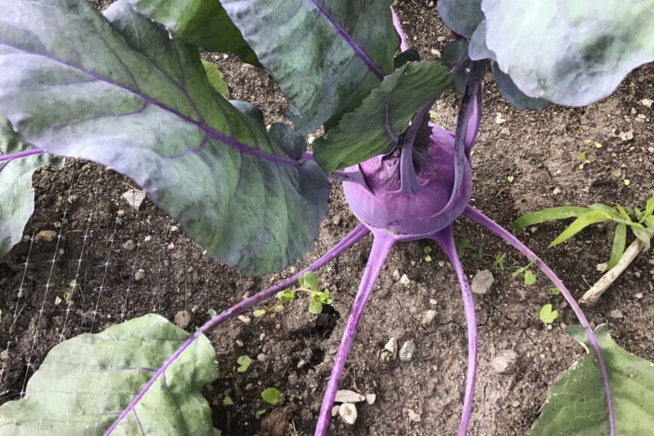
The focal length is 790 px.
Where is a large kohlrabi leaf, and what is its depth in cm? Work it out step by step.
Position in the image: (380, 116)
Edge pixels: (320, 165), (440, 66)
Apparent size = √((440 − 320)² + (165 − 66)²) = 156 px
Physical size ≈ 7.1 cm
Depth = focal length × physical size ÷ apparent size = 790 × 7.1 ÷ 156 = 36.0 cm
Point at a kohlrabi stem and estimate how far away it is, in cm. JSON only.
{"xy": [579, 315], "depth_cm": 45.7}
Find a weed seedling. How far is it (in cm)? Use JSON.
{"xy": [603, 216], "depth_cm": 47.8}
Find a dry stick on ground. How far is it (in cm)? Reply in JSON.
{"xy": [630, 252], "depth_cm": 49.9}
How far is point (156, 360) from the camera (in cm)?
43.9
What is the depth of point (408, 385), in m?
0.485
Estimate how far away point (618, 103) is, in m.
0.553
